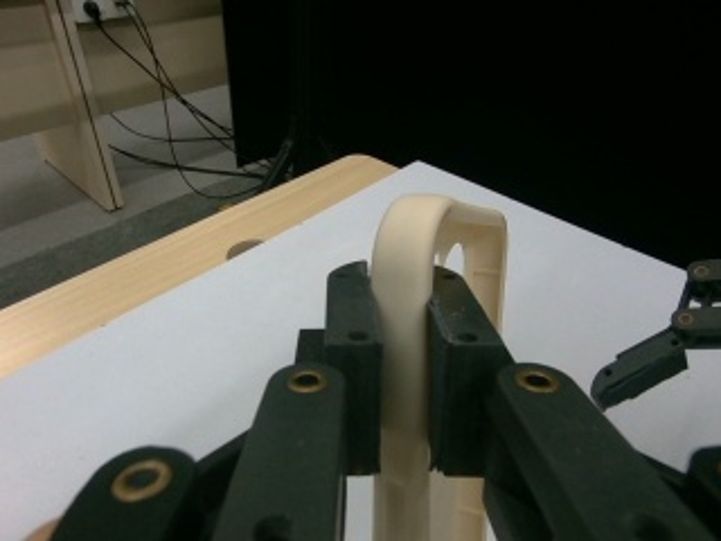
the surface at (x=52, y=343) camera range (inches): 14.6
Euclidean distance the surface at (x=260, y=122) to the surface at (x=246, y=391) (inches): 51.9
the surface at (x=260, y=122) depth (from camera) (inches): 59.2
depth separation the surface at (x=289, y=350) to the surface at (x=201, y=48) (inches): 49.1
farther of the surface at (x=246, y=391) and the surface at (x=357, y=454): surface at (x=246, y=391)
